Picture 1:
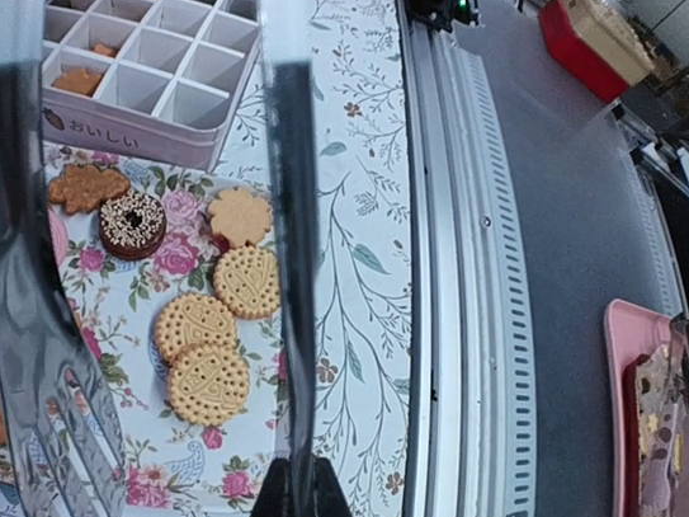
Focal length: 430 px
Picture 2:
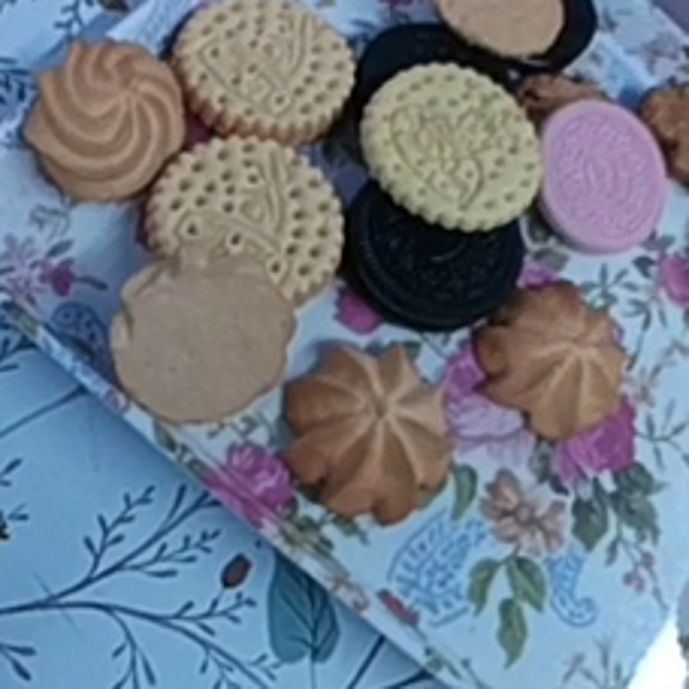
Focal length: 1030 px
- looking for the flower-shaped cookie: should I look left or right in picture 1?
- Left.
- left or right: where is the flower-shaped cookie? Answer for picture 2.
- Right.
